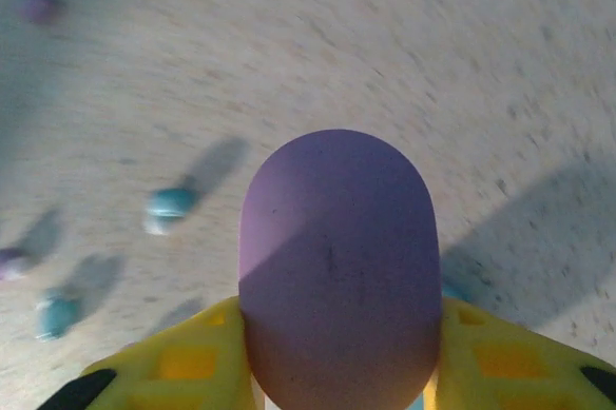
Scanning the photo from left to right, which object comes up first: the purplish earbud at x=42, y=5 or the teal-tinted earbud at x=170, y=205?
the purplish earbud

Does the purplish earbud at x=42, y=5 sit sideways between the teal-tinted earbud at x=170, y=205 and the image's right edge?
no

